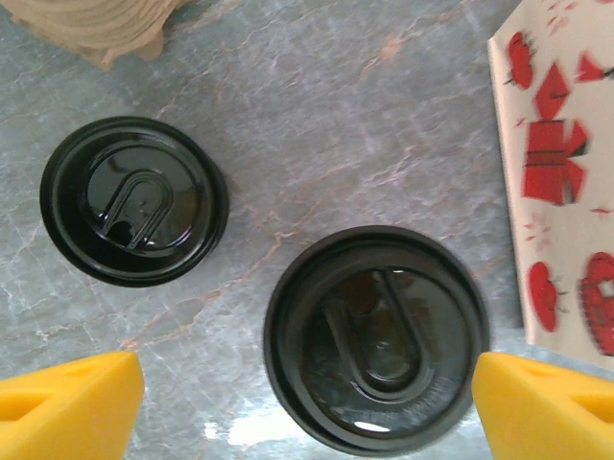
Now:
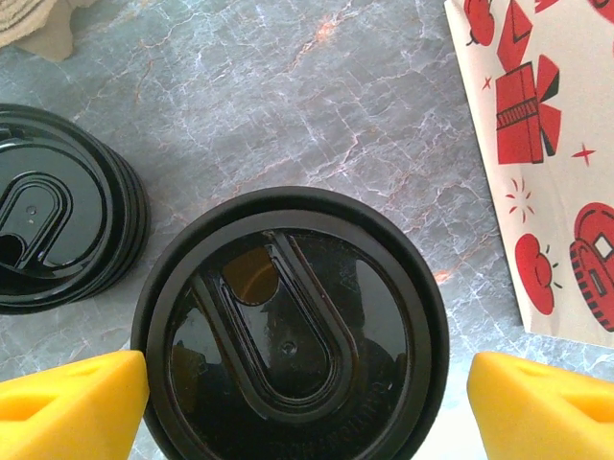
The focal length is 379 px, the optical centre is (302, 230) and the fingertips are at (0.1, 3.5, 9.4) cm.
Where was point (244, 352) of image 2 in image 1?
[353, 348]
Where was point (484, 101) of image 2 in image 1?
[514, 137]
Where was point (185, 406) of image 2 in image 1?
[311, 380]
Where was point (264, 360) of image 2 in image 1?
[365, 353]
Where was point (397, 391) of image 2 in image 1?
[456, 383]
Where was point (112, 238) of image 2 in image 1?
[209, 230]
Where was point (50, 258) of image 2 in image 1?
[153, 241]
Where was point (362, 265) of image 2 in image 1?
[440, 294]
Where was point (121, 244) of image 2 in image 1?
[213, 235]
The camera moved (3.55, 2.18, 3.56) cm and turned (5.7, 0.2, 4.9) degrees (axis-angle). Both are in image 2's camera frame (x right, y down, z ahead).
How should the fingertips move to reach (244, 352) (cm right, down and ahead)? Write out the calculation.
Match in image 1: (353, 348)
Lens distortion: small
Without the rotation = (353, 348) rotated by (-5.7, -0.2, -4.9) degrees = (365, 386)
Parallax in x = 365 − 244 = 121 px
Pixels from centre = 365 − 302 = 63 px
Depth = (focal length × move right − pixels from centre × move ahead) ÷ parallax = (379 × 3.55 − 63 × 3.56) ÷ 121 = (1345.45 − 224.28) ÷ 121 = 1121.17 ÷ 121 = 9.3 cm
Right of the camera = (x − centre x) × depth ÷ focal length = (244 − 302) × 9.3 ÷ 379 = -1.4 cm
Down from the camera = (y − centre y) × depth ÷ focal length = (352 − 230) × 9.3 ÷ 379 = 3.0 cm
From the fingertips = (right, down, depth) − fingertips = (-1.4, 3.0, 9.3) − (0.1, 3.5, 9.4) = (-1.5, -0.5, -0.1) cm
Is that point where the fingertips would close? yes
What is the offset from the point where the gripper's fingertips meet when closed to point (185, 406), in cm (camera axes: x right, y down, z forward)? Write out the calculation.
Match in image 1: (311, 380)
Lens distortion: small
Without the rotation = (311, 380) rotated by (-5.7, -0.2, -4.9) degrees = (325, 424)
Parallax in x = 325 − 185 = 140 px
Pixels from centre = 325 − 302 = 23 px
Depth = (focal length × move right − pixels from centre × move ahead) ÷ parallax = (379 × 3.55 − 23 × 3.56) ÷ 140 = (1345.45 − 81.88) ÷ 140 = 1263.57 ÷ 140 = 9.0 cm
Right of the camera = (x − centre x) × depth ÷ focal length = (185 − 302) × 9.0 ÷ 379 = -2.8 cm
Down from the camera = (y − centre y) × depth ÷ focal length = (406 − 230) × 9.0 ÷ 379 = 4.2 cm
From the fingertips = (right, down, depth) − fingertips = (-2.8, 4.2, 9.0) − (0.1, 3.5, 9.4) = (-2.9, 0.7, -0.4) cm
Is that point where the fingertips would close? maybe
